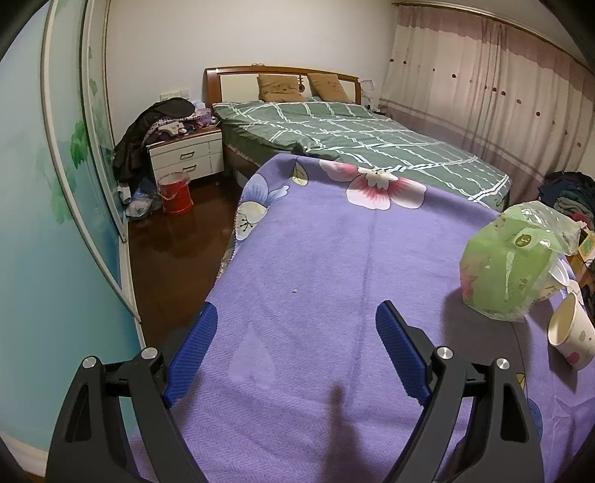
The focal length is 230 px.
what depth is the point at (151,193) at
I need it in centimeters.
150.8 centimeters

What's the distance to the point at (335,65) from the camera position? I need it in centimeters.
220.4 centimeters

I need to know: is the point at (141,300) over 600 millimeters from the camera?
yes

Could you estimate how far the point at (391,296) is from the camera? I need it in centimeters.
18.8 centimeters

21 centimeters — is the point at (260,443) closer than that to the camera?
yes

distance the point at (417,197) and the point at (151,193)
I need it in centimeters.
179.2 centimeters

